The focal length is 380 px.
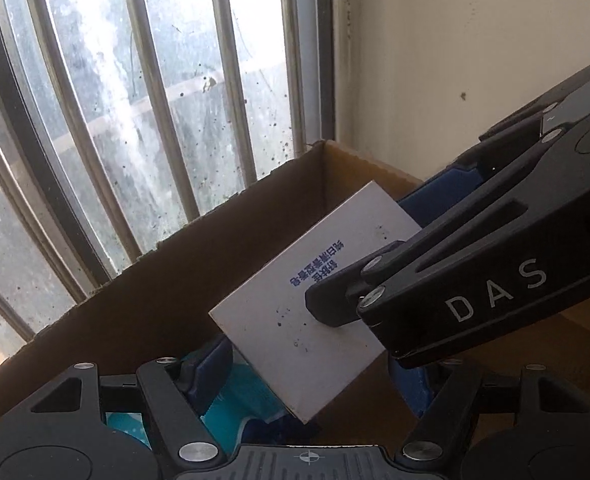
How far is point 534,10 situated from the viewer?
0.418 m

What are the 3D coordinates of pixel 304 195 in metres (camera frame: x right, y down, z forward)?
(0.006, -0.030, 0.259)

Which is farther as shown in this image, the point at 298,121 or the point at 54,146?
the point at 298,121

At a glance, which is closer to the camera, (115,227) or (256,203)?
(256,203)

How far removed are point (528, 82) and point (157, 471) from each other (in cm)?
67.1

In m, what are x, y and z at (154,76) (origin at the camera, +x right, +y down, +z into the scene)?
(-0.217, -0.250, 0.520)

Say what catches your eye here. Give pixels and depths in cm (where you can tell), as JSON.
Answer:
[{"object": "teal packet", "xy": [239, 405]}, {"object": "box", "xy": [286, 342], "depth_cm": 13.8}]

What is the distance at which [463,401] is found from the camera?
76mm

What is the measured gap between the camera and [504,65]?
517 millimetres

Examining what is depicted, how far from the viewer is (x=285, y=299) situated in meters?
0.145

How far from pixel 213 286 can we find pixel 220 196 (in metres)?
0.557

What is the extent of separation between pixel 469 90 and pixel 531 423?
0.674 meters

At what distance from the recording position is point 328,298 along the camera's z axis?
0.446 ft

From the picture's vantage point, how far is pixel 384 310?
0.086 m

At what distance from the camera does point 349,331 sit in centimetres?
14.1

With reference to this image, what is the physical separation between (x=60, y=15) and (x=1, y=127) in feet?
0.561

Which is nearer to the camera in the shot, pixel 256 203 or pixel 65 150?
pixel 256 203

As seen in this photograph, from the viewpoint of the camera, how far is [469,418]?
7.2 cm
